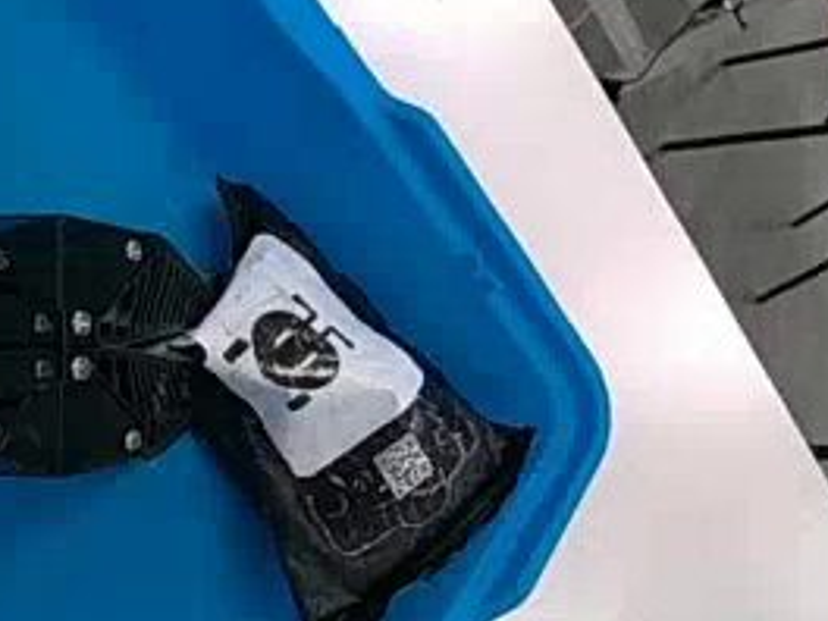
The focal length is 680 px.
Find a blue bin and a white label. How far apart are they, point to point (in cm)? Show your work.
Blue bin: pixel (76, 600), depth ≈ 18.4 cm
White label: pixel (321, 374), depth ≈ 18.9 cm
Difference across the image ≈ 9.1 cm
Depth difference = 18.9 - 18.4 = 0.5 cm
Straight-line distance = √(difference across the image² + depth difference²) = √(9.1² + 0.5²) = 9.1 cm
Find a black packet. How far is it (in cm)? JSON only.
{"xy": [377, 512], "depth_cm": 19.2}
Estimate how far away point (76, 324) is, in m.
0.14
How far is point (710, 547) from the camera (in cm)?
37.6
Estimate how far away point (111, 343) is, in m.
0.15
